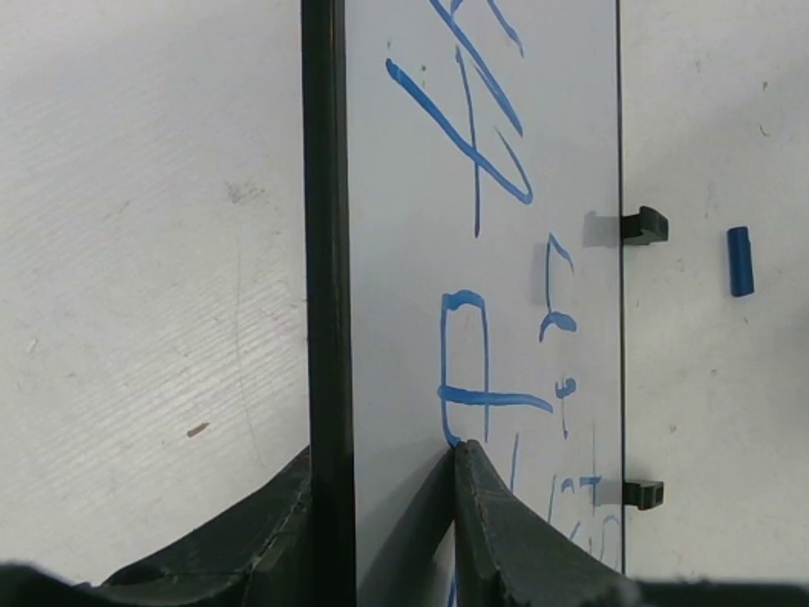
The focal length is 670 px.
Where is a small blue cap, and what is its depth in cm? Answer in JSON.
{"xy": [739, 259], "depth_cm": 39.7}
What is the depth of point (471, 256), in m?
0.160
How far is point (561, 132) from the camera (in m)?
0.245
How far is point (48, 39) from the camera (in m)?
0.338
